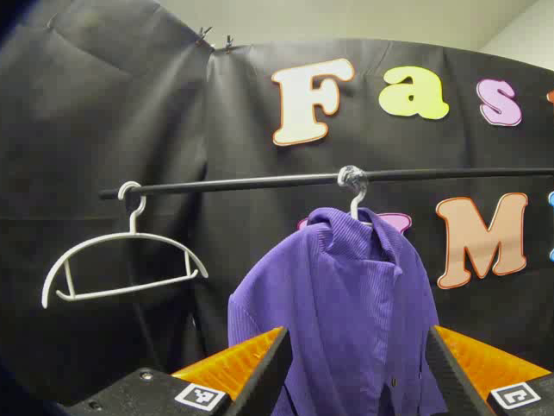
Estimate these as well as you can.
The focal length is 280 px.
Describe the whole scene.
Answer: A dark rod runs across the view in front of a black backdrop decorated with colorful letters. A purple ribbed garment hangs from it near the middle, and an empty white hanger hangs to the left. Two gripper fingers with orange pads reach in from the bottom of the picture.
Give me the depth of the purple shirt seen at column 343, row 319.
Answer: 30.4 centimeters
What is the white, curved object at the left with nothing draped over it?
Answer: It is an empty clothes hanger.
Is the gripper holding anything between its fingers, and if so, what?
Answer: The gripper doesn't appear to be holding anything, as its fingers are spread apart.
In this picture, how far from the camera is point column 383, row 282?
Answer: 28.9 centimeters
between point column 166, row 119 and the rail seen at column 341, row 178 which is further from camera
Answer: point column 166, row 119
